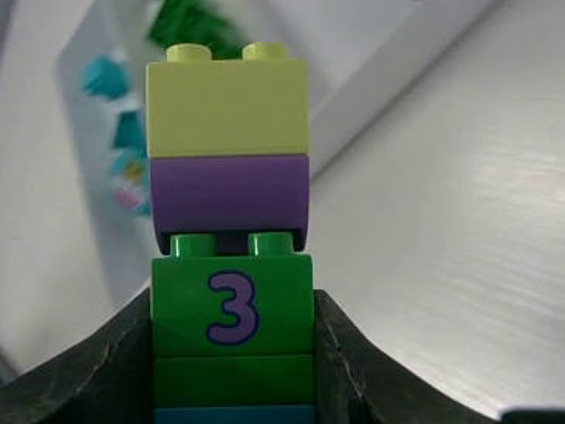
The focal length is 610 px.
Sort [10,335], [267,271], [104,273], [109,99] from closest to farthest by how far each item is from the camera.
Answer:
[267,271] < [104,273] < [109,99] < [10,335]

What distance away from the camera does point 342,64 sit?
13.57 inches

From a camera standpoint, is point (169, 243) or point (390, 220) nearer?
point (169, 243)

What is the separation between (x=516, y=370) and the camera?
253 mm

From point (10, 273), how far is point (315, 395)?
0.593m

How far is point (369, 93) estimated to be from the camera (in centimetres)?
30.4

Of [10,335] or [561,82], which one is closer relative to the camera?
[561,82]

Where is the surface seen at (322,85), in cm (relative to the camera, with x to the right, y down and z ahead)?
(2.3, -7.2, 35.2)

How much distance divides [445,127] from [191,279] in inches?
8.20

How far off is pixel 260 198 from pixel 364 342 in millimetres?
35

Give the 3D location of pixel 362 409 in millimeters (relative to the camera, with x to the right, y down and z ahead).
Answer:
(10, 24, 75)

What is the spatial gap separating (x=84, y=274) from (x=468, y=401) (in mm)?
358

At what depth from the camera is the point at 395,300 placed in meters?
0.299

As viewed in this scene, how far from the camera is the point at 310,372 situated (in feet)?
0.391

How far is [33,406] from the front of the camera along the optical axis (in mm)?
76

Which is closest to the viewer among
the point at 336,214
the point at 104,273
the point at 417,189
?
the point at 417,189

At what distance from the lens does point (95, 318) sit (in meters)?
0.493

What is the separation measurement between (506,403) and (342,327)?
0.564 ft

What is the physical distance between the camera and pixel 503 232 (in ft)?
0.876

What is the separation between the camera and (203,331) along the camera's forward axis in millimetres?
119

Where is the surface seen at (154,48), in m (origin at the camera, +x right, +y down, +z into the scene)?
(-0.102, -0.130, 0.482)

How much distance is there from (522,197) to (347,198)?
9.5 cm

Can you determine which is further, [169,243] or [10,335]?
[10,335]
